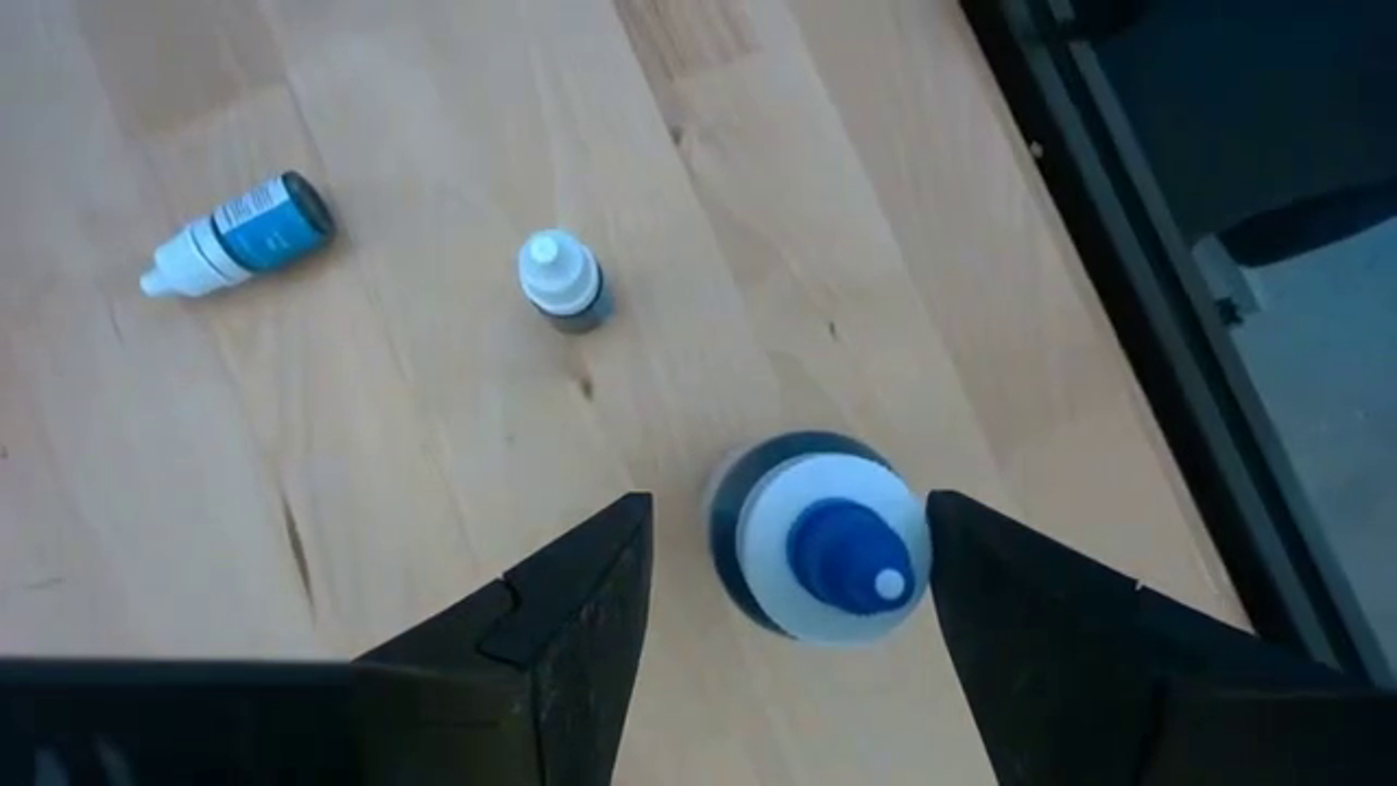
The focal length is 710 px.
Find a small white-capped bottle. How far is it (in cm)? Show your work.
Location: (564, 278)
Endpoints: (539, 307), (593, 253)
Size in the image = sqrt((593 - 539)^2 + (307 - 253)^2) = 76 px
Physical size: about 1.9 cm
Distance = focal length * physical size / size in the image = 710 * 1.9 / 76 = 17.8 cm
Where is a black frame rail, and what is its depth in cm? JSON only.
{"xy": [1136, 241], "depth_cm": 21.3}
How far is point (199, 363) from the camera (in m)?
0.19
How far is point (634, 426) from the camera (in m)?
0.20
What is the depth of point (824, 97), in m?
0.21
